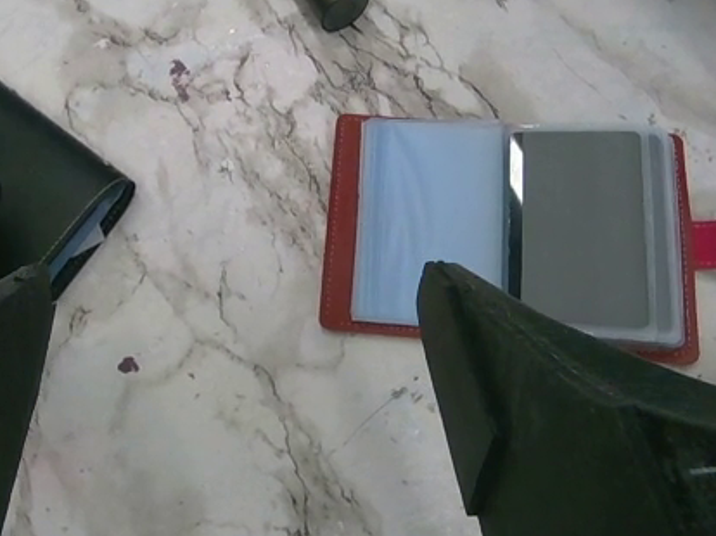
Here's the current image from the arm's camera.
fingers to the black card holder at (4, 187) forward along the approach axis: 5.0 in
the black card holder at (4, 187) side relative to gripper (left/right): left
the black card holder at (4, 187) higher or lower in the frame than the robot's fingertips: higher
